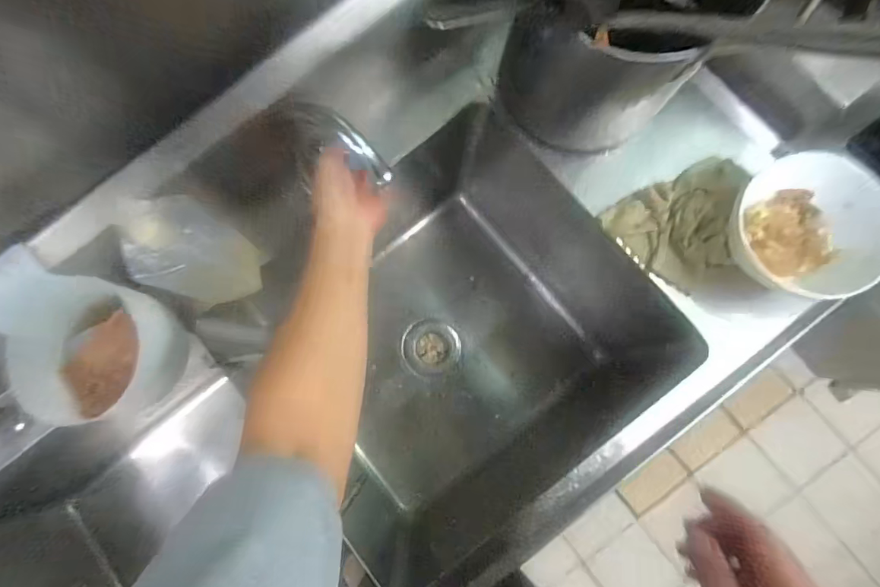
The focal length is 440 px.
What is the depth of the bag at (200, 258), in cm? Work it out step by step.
Edges: (116, 223), (262, 274)
Physical size ≈ 17.8 cm
Size in the image = √((262 − 116)² + (274 − 223)²) = 155 px
Depth = focal length × physical size ÷ size in the image = 440 × 17.8 ÷ 155 = 50.5 cm
